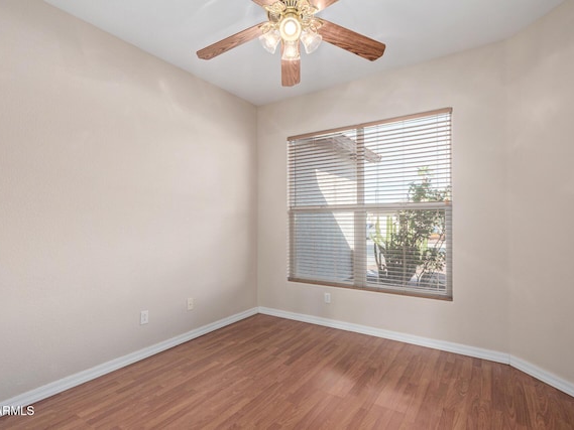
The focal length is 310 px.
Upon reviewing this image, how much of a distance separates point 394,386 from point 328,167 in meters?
2.34

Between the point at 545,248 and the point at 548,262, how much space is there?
0.35 feet

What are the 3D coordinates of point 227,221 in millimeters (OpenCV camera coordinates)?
(-723, 74, 3764)

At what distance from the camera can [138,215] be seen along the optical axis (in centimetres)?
279

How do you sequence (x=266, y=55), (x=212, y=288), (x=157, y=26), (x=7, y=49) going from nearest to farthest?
1. (x=7, y=49)
2. (x=157, y=26)
3. (x=266, y=55)
4. (x=212, y=288)

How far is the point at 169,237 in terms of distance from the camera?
3.07m

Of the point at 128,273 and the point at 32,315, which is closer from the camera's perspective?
the point at 32,315

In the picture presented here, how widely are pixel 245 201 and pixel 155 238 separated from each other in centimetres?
137

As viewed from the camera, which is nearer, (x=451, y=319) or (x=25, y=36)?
(x=25, y=36)

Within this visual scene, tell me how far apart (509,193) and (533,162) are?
298 millimetres

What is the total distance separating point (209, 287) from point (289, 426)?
6.22 feet

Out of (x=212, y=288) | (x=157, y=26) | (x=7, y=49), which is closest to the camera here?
(x=7, y=49)

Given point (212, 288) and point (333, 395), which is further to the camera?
point (212, 288)

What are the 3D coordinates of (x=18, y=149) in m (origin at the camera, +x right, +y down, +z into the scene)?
(-1.79, -0.44, 2.07)

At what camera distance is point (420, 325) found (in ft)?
10.1

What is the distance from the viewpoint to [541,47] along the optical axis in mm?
2435

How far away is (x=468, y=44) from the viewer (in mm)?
2793

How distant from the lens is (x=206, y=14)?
2.38 metres

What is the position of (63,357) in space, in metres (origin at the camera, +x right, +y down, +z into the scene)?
(-1.65, 1.05, 2.28)

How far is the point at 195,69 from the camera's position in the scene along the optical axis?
3.22 metres

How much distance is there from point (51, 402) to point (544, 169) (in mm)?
3960

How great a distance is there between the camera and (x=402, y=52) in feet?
9.59

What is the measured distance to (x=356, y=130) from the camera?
3.51m
